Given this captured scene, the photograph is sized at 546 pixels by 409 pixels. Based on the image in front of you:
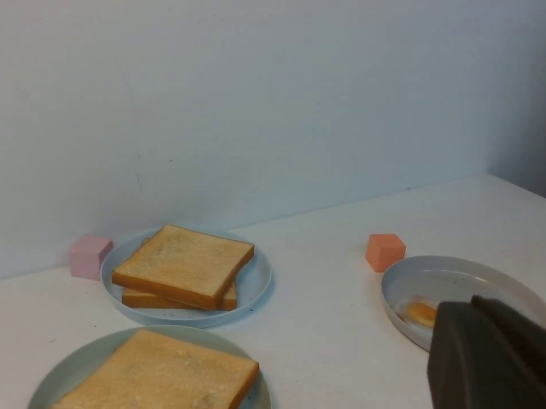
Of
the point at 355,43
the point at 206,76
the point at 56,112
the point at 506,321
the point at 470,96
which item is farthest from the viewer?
the point at 470,96

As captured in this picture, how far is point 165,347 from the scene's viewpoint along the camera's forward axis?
0.425m

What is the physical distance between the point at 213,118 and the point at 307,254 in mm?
210

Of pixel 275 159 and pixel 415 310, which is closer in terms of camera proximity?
pixel 415 310

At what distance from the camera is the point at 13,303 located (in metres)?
0.515

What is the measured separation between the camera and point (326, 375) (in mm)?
468

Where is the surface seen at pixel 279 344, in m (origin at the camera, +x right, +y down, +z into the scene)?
(0.006, 0.137, 0.500)

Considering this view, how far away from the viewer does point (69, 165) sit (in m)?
0.546

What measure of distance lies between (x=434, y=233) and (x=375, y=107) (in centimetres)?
20.3

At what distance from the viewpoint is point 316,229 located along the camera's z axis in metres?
0.727

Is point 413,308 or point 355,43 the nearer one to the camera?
point 413,308

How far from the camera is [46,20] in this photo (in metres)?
0.474

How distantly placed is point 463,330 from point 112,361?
0.352m

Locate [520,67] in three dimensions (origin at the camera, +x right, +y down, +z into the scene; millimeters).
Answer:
(406, -226, 853)

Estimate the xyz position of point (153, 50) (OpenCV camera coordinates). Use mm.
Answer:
(-124, -160, 536)

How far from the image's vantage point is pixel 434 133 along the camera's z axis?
82.1 cm

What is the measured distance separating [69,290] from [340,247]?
13.34 inches

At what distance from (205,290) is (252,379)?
0.119m

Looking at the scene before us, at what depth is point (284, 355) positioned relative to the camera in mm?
485

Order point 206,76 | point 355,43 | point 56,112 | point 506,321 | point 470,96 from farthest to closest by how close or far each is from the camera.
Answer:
point 470,96
point 355,43
point 206,76
point 56,112
point 506,321

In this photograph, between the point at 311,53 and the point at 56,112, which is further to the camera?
the point at 311,53

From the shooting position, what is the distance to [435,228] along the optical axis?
0.770 m

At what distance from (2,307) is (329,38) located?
475mm
